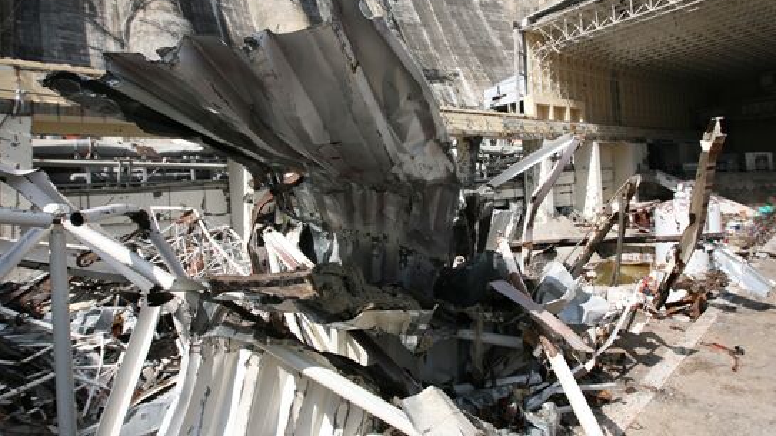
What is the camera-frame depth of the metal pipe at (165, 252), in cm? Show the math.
Edge pixels: (151, 226), (182, 279)
True span across the view ≈ 38.9 cm
Span in pixels = √((182 - 151)² + (279 - 226)²) = 61 px
Focal length ≈ 440 px
Depth = focal length × true span / span in pixels = 440 × 38.9 / 61 = 280.6 cm
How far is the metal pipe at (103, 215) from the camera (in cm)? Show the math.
Edge pixels: (67, 221), (135, 206)
True span across the view ≈ 36.8 cm
Span in pixels = √((135 - 67)² + (221 - 206)²) = 70 px
Depth = focal length × true span / span in pixels = 440 × 36.8 / 70 = 231.3 cm
